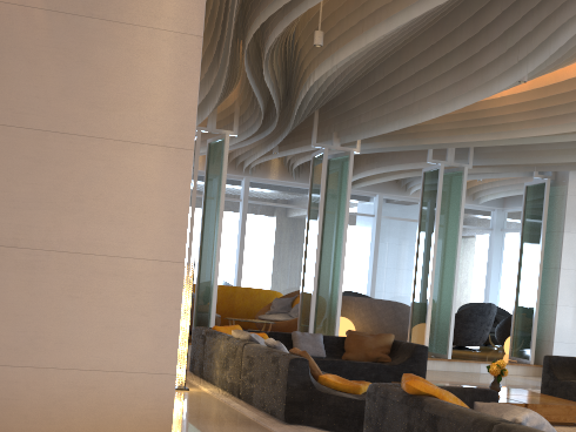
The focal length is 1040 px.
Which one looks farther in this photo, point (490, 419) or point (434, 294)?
point (434, 294)

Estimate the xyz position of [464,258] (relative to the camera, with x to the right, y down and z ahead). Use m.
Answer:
(4.29, 1.02, 25.13)

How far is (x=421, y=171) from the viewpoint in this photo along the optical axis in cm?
1998

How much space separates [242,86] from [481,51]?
485 cm

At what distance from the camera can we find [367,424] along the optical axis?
665 cm

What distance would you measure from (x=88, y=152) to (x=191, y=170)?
55cm

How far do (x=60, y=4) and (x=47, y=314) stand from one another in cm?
163

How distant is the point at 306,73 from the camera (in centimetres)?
1254

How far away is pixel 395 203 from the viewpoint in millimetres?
24712

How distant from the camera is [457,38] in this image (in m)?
11.1

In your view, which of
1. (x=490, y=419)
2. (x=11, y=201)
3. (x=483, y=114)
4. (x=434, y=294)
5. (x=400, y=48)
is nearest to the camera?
(x=490, y=419)

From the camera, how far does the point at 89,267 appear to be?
5756 mm

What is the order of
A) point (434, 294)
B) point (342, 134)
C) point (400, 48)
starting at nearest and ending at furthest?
point (400, 48) → point (342, 134) → point (434, 294)

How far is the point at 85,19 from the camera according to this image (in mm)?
5813

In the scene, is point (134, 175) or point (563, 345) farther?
point (563, 345)

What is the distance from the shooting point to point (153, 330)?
19.1 feet

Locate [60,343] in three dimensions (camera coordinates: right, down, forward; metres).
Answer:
(-1.21, 0.69, 5.70)

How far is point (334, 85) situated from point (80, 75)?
316 inches

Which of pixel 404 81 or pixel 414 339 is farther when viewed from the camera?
pixel 414 339

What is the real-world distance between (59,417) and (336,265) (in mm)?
11253

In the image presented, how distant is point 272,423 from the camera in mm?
8679

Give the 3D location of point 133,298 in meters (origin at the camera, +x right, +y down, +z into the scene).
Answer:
(-0.84, 0.46, 5.81)

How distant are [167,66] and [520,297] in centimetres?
1333
